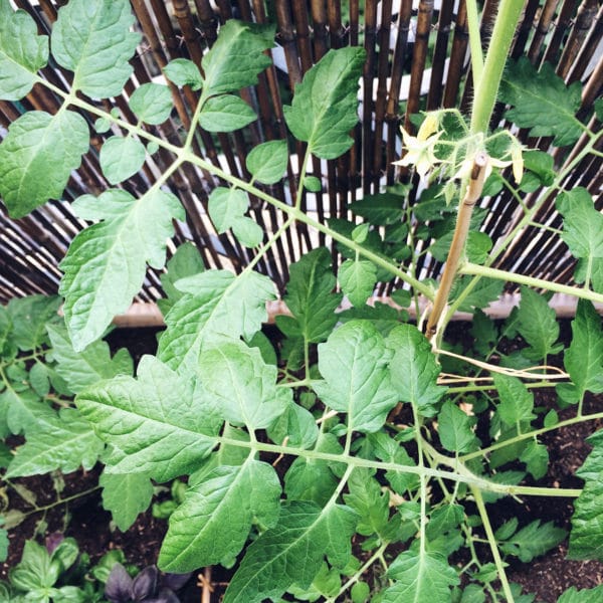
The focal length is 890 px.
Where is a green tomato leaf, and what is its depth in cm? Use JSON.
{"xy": [114, 257], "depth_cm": 56.4}
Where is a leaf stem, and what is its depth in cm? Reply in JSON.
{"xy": [492, 544], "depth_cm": 62.6}
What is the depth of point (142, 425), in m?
0.509
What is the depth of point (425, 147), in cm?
47.5
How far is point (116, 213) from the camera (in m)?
0.572
